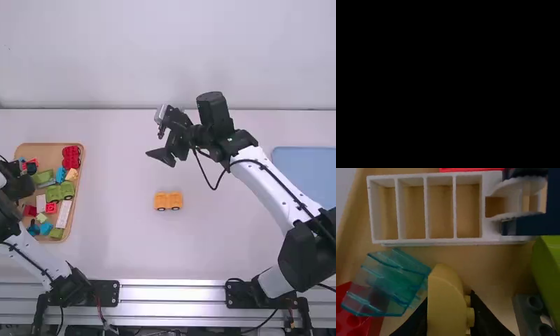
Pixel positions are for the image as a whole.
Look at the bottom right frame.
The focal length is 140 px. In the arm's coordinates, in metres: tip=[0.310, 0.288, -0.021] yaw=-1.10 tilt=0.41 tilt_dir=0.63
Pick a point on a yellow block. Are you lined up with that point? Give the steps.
Yellow block: at (446, 306)
Going straight down, the gripper lands at: (451, 303)
Gap right in the picture ≈ -0.001 m
Gap up in the picture ≈ 0.009 m (measured parallel to the ground, though from here the point appears below the landing spot)
Picture right, in the arm's axes = (cos(yaw), sin(yaw)) = (cos(-1.10), sin(-1.10)) = (0.454, -0.891)
Picture up, in the arm's axes = (-sin(yaw), cos(yaw)) = (0.891, 0.454)
Move = gap right * picture right + gap up * picture up = -0.001 * (0.454, -0.891) + 0.009 * (0.891, 0.454) = (0.008, 0.005) m
Target = tip + move = (0.310, 0.288) + (0.008, 0.005) = (0.318, 0.293) m
Length of the move = sqrt(0.008^2 + 0.005^2) = 0.009 m
Lined up (within 0.02 m)? 0.009 < 0.02, so yes
